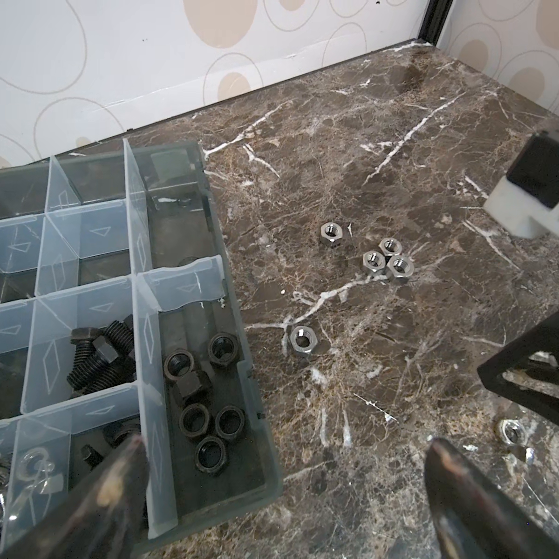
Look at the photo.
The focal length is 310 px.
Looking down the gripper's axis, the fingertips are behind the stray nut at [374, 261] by 22 centimeters.
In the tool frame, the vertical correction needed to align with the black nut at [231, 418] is 10 centimeters down.
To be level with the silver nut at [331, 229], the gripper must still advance 25 centimeters.
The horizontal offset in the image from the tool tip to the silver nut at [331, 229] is 5 centimeters to the right.
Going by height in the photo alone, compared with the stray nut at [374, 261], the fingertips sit lower.
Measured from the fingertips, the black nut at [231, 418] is 14 centimeters away.
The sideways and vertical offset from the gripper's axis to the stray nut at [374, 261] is 9 centimeters to the right and 4 centimeters down.
